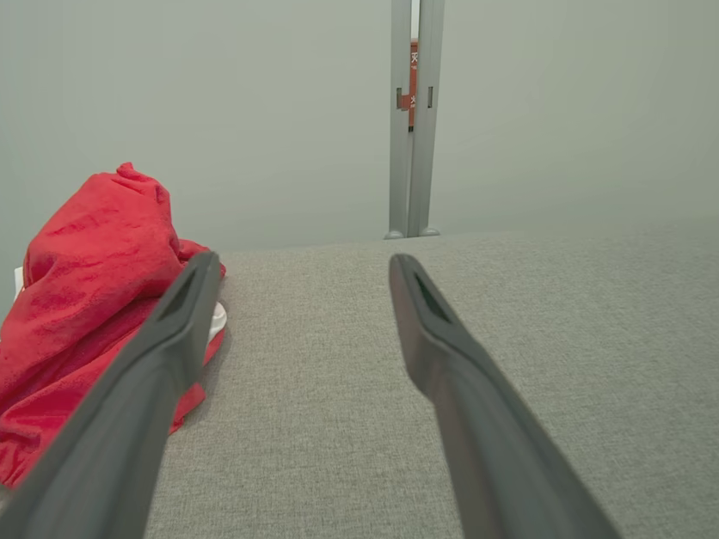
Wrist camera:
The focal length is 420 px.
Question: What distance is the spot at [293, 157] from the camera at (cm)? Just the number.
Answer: 71

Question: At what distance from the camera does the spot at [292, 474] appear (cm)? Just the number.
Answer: 24

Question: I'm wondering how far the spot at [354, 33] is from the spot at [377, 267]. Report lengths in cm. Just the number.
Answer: 42

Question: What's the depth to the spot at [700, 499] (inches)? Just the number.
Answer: 9

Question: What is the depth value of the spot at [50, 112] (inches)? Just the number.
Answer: 24

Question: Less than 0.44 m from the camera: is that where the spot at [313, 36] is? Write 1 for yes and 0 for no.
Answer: 0

